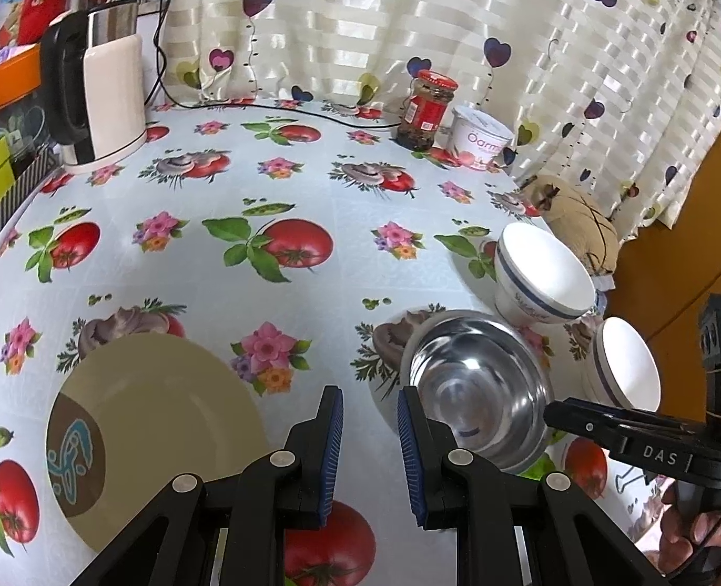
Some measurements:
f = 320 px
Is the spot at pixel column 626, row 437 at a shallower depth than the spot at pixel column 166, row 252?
Yep.
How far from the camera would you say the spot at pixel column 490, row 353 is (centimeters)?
24.6 cm.
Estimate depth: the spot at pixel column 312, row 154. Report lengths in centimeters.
41.2 cm.
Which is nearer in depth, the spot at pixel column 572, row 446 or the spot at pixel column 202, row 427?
The spot at pixel column 202, row 427.
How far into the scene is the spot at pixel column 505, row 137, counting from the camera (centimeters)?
45.8 cm.
